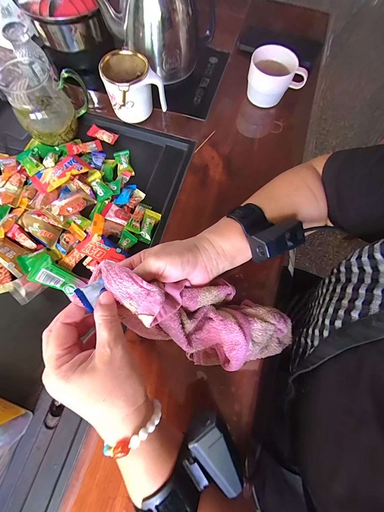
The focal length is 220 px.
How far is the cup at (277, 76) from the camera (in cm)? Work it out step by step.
Endpoints: (270, 44), (270, 108)
Real size ≈ 11.7 cm
Size in pixels = 108 - 44 = 64 px
Depth = focal length * real size / size in pixels = 220 * 11.7 / 64 = 40.2 cm
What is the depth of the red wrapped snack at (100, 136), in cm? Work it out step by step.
Endpoints: (89, 129), (116, 140)
Real size ≈ 5.3 cm
Size in pixels = sqrt((116 - 89)^2 + (140 - 129)^2) = 29 px
Depth = focal length * real size / size in pixels = 220 * 5.3 / 29 = 40.2 cm
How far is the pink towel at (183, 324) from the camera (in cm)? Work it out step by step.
Endpoints: (98, 264), (274, 355)
Real size ≈ 23.1 cm
Size in pixels = sqrt((274 - 98)^2 + (355 - 264)^2) = 198 px
Depth = focal length * real size / size in pixels = 220 * 23.1 / 198 = 25.7 cm
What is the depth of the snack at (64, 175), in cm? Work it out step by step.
Endpoints: (35, 187), (83, 160)
Real size ≈ 8.8 cm
Size in pixels = sqrt((83 - 35)^2 + (187 - 160)^2) = 55 px
Depth = focal length * real size / size in pixels = 220 * 8.8 / 55 = 35.2 cm
